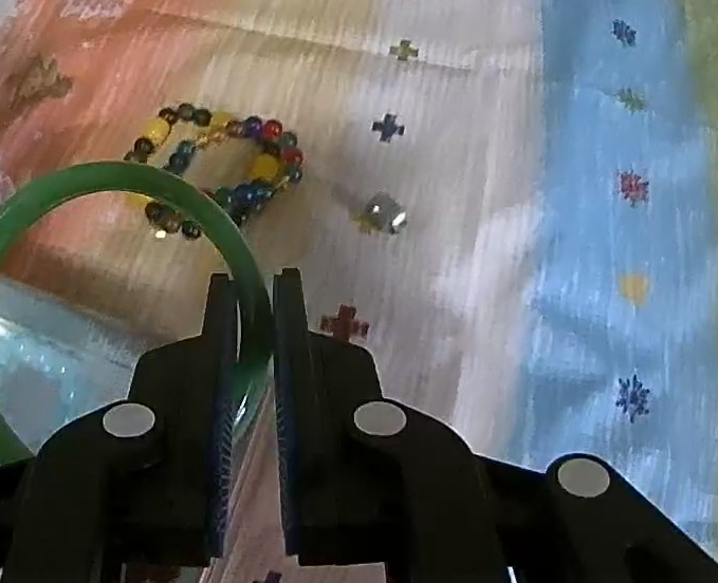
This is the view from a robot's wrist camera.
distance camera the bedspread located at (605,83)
Around 35.5cm.
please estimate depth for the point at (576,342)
Around 29.1cm.
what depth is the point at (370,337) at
Around 27.9cm.
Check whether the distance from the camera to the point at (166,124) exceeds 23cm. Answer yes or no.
Yes.
